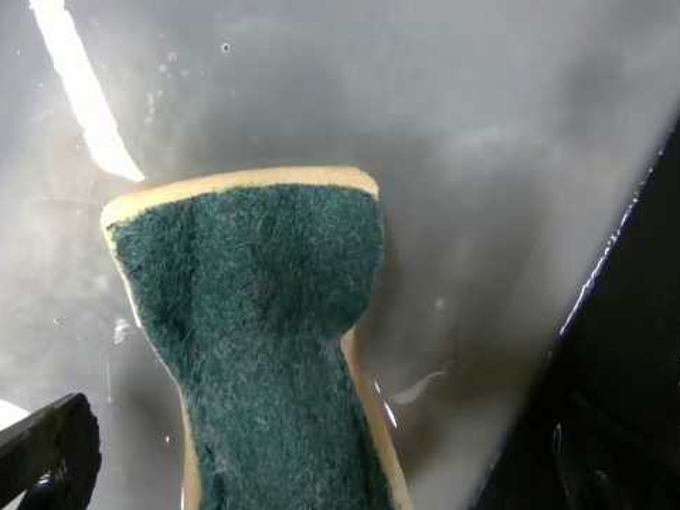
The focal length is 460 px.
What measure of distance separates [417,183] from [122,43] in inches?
2.94

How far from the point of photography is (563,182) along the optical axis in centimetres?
12.2

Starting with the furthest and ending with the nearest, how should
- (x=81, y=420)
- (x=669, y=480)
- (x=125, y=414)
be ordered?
(x=125, y=414), (x=81, y=420), (x=669, y=480)

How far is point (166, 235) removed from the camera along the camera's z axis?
0.084 m

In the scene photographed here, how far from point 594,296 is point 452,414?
1.94 inches

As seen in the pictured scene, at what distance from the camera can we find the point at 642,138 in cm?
12.4

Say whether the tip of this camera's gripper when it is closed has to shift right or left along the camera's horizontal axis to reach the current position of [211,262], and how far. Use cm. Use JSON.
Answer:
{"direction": "left", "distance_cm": 2.0}

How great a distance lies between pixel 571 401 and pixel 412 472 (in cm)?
5.3

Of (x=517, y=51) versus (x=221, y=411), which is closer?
(x=221, y=411)

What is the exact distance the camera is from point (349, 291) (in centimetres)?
9.0

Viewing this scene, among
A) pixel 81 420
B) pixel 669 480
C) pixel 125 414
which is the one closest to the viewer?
pixel 669 480

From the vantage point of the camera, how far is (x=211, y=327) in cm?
8.7

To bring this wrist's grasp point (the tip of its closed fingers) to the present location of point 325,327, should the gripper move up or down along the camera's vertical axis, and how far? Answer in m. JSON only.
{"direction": "up", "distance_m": 0.020}

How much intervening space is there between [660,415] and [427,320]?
0.175 ft

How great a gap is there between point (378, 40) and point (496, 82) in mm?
31

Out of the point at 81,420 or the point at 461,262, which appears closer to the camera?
the point at 81,420

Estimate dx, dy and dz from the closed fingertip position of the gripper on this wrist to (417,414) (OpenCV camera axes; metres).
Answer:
(0.024, 0.009, 0.029)

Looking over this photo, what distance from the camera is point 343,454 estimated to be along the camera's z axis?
0.301ft

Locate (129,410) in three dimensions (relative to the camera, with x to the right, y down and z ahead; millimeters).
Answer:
(-52, 38, 110)

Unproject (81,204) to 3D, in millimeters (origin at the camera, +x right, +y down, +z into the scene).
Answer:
(-59, -11, 102)

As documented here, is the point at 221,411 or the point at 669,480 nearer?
the point at 669,480

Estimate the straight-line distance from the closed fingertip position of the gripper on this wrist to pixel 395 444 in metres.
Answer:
0.039

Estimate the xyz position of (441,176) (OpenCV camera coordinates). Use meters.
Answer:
(0.025, -0.020, 0.116)

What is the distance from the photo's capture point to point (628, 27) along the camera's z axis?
0.389 ft

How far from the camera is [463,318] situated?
12.2 centimetres

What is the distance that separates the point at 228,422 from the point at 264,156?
0.194 ft

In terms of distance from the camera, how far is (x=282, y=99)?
10.7cm
